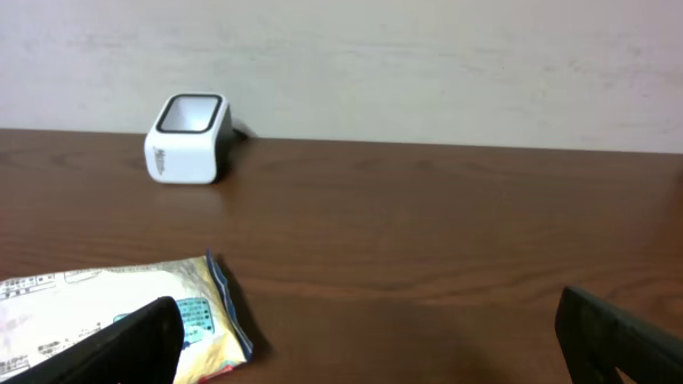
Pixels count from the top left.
Query: So how far away from us is the white barcode scanner located at column 189, row 140 in this picture?
Result: It's 0.444 meters away.
Query: The white barcode scanner located at column 189, row 140 sits on which side of the fingers, left or right?
Result: Easy: left.
